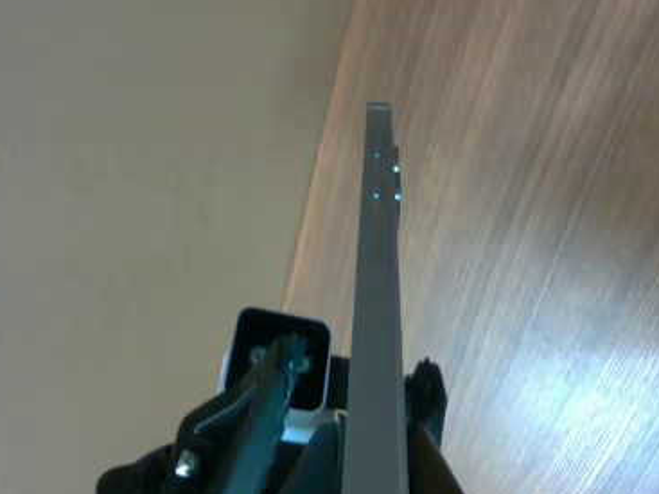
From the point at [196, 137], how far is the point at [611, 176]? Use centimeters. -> Best guess: 33.9 cm.
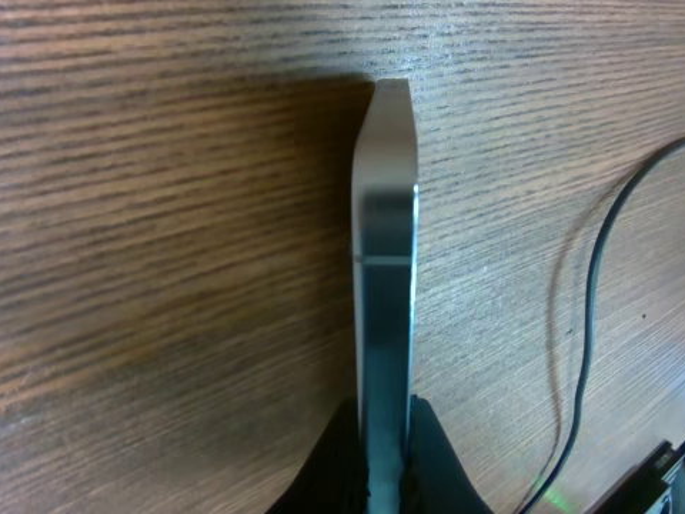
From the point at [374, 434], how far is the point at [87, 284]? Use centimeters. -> Best guess: 6.4 cm.
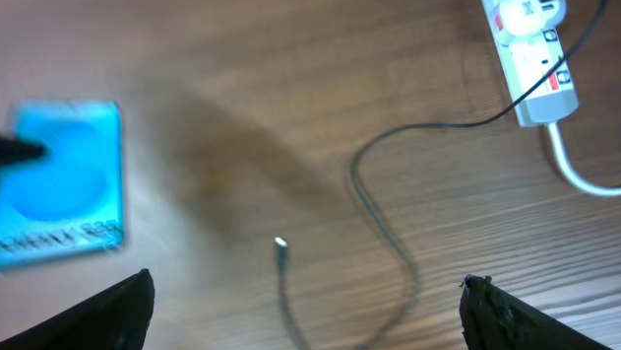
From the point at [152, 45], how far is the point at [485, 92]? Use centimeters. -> Best guess: 45.3 cm.
